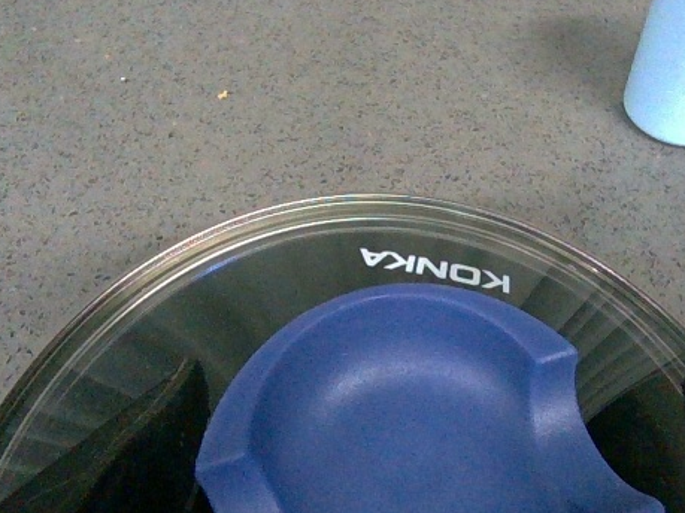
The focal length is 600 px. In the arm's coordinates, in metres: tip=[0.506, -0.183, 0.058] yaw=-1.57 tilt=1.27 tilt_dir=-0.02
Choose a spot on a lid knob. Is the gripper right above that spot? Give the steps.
Lid knob: pixel (424, 460)
Where the gripper would land: (436, 384)
Offset right in the picture ≈ -0.004 m
Offset up in the picture ≈ -0.018 m
Picture right, in the arm's axes = (cos(yaw), sin(yaw)) = (cos(-1.57), sin(-1.57)) = (0.001, -1.000)
Picture up, in the arm's axes = (-sin(yaw), cos(yaw)) = (1.000, 0.001)
Move = offset right · picture right + offset up · picture up = -0.004 · (0.001, -1.000) + (-0.018) · (1.000, 0.001) = (-0.018, 0.004) m
Target = tip + move = (0.506, -0.183) + (-0.018, 0.004) = (0.488, -0.179) m
Length of the move = √((-0.018)² + 0.004²) = 0.018 m
Lined up (within 0.02 m)? 0.018 < 0.02, so yes
